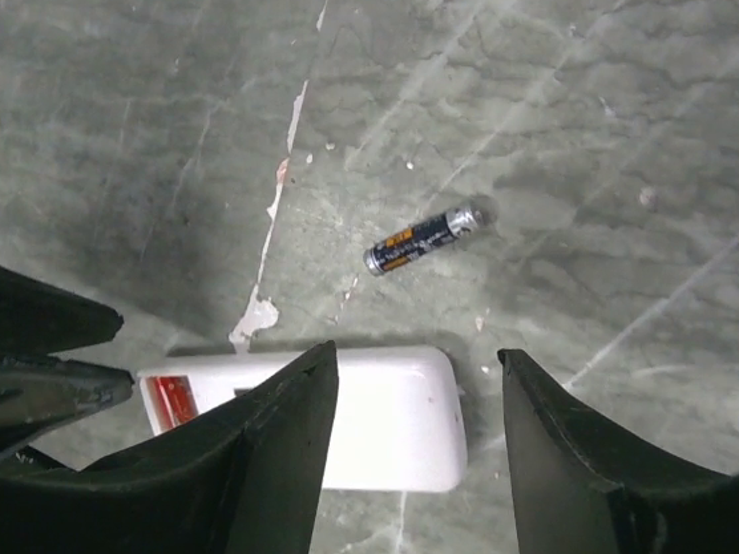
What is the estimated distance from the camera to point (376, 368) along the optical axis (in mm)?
200

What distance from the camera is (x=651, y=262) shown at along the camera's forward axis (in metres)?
0.170

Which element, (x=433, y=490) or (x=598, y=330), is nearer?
(x=598, y=330)

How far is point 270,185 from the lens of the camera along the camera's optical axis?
212mm

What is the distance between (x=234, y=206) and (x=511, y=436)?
0.141 metres

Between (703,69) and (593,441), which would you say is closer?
(593,441)

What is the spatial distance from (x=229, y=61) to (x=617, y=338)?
161 millimetres

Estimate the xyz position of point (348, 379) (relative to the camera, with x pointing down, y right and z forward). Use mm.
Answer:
(36, -7, 204)

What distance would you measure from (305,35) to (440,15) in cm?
4.6

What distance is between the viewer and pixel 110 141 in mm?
233

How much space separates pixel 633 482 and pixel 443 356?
137 mm

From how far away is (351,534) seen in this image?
0.248 metres

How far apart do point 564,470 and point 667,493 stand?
1.30 inches

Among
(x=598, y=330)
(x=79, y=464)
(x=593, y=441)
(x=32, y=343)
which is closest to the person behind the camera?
(x=593, y=441)

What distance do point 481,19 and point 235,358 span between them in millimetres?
148

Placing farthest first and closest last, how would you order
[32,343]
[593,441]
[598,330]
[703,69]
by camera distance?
[32,343], [598,330], [703,69], [593,441]

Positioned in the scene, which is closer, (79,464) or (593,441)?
(593,441)

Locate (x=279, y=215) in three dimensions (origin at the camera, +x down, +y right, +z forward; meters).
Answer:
(-0.022, -0.032, 0.215)

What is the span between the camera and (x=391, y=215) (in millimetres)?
198

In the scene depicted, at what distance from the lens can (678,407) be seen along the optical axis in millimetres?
180

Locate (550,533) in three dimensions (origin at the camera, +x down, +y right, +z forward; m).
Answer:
(0.036, 0.026, 0.078)

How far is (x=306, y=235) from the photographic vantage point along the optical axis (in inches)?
8.38

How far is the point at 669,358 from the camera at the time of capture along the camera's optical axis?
176 mm
